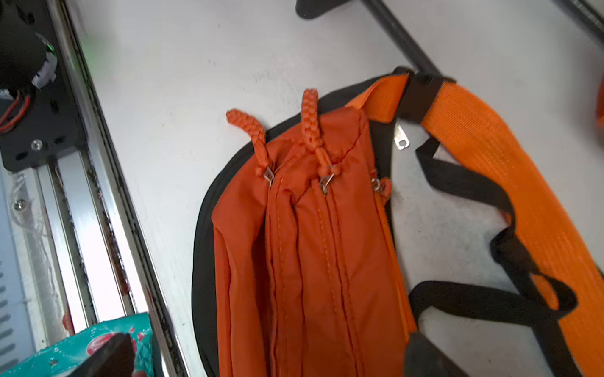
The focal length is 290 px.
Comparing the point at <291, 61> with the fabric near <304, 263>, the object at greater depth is the point at <291, 61>.
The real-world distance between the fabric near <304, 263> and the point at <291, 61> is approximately 195 millimeters.
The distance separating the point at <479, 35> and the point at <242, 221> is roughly 316 millimeters.
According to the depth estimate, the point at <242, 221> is 204 millimeters from the camera.
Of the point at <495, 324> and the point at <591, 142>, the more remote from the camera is the point at <591, 142>.
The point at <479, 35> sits 329 millimeters from the camera.
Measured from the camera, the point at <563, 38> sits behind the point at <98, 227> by 106 millimeters.
